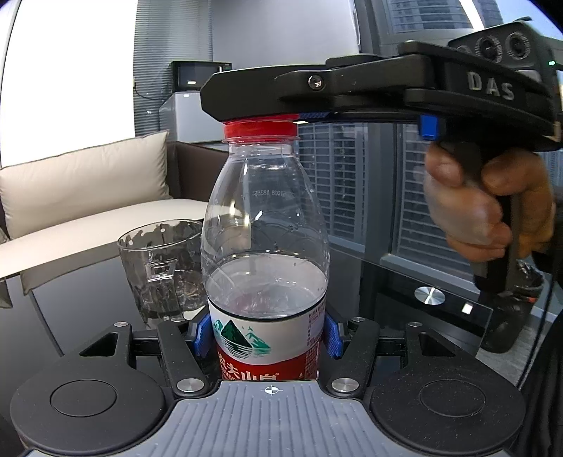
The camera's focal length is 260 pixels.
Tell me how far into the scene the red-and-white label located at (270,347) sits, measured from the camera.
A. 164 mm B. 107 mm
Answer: B.
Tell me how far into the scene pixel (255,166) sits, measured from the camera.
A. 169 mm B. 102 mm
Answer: B.
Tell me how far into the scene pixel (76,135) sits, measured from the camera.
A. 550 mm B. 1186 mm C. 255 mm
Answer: B.
